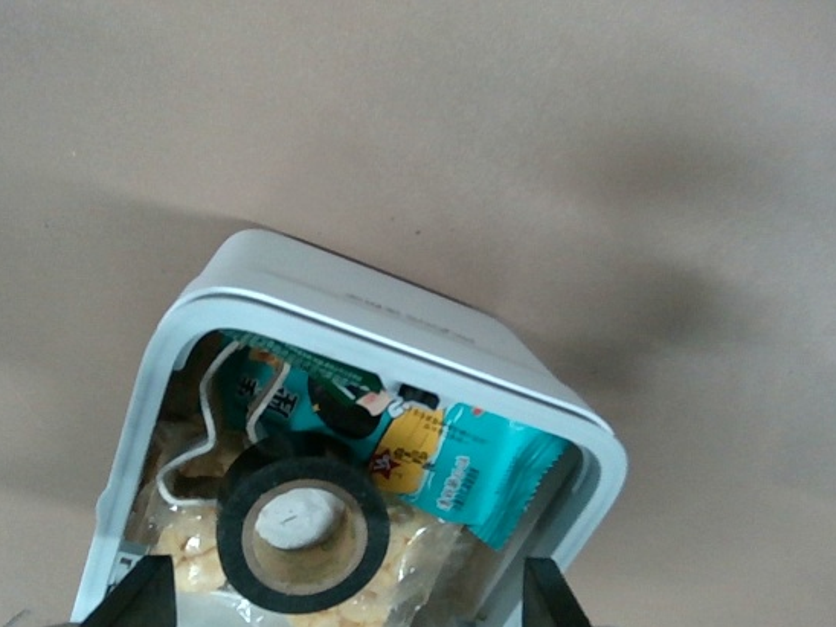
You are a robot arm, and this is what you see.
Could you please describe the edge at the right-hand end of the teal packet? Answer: It has a crimped, ridged edge.
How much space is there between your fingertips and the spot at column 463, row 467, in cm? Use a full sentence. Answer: The gap between the jaw tips and the spot at column 463, row 467 is about 5.3 cm.
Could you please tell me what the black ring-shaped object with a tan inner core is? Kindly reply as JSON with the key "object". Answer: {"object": "roll of tape"}
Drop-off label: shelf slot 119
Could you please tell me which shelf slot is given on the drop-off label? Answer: Slot 119
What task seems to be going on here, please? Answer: Picking items from a bin
